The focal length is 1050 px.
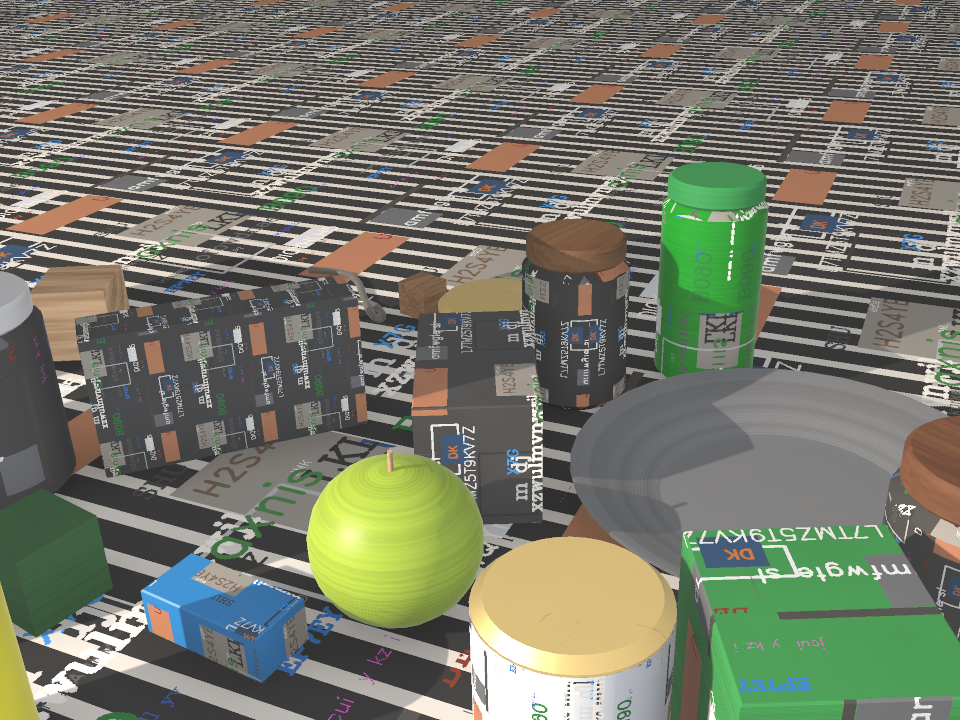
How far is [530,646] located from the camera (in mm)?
311

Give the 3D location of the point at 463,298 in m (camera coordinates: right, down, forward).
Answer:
(-0.012, -0.045, 0.765)

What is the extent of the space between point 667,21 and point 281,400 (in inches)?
64.26

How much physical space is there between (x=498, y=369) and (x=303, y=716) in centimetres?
21.2

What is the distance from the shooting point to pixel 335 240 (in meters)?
0.98

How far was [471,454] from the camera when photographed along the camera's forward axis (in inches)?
21.77

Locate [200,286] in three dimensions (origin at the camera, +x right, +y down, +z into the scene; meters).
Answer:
(-0.237, -0.062, 0.891)

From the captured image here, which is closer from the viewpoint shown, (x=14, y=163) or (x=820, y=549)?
(x=820, y=549)

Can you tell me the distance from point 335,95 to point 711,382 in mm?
1018

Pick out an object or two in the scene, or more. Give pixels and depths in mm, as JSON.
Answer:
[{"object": "box", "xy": [223, 372], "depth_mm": 624}, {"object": "block", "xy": [50, 560], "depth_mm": 497}]

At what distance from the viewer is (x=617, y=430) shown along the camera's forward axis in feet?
2.06

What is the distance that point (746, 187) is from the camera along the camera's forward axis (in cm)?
64.3

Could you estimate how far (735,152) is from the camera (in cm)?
121.5

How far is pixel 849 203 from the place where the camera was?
104.2cm

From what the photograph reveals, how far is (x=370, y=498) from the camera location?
0.47 metres

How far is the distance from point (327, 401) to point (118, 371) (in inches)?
4.98

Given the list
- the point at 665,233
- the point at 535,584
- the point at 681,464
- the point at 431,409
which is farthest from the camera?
the point at 665,233

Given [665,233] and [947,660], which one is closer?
[947,660]
